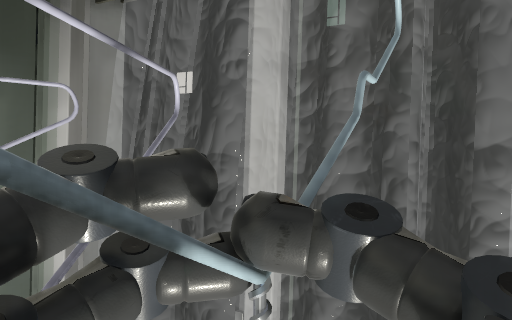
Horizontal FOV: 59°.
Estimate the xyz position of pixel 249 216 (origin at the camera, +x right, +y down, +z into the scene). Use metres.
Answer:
(-0.001, 0.013, 0.103)

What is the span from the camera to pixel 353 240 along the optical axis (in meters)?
0.096

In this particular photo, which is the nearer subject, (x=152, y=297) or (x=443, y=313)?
(x=443, y=313)

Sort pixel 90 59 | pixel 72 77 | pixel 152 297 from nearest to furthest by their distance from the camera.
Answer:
pixel 152 297 → pixel 72 77 → pixel 90 59

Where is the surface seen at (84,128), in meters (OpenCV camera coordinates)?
(-0.317, -0.058, 0.841)

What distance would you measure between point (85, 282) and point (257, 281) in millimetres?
38

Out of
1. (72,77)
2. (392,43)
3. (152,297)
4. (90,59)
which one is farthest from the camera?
(90,59)

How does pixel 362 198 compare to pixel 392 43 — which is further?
pixel 392 43

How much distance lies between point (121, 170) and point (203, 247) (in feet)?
0.082

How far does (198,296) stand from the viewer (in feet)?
0.354

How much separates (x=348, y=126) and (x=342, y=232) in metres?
0.090

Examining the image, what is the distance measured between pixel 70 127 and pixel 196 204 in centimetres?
69.4

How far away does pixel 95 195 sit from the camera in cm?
6.1

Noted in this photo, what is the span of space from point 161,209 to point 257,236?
0.072 ft

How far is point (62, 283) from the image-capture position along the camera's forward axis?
97mm

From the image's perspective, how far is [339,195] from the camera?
0.359ft

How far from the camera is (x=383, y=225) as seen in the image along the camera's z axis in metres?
0.098

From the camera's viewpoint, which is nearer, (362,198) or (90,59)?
(362,198)

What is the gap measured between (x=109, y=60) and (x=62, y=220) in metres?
0.915

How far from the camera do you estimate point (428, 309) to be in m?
0.085

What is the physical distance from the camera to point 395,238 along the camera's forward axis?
0.310 feet

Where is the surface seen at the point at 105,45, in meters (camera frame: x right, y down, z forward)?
(-0.306, -0.233, 0.924)

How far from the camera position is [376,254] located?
9.3cm
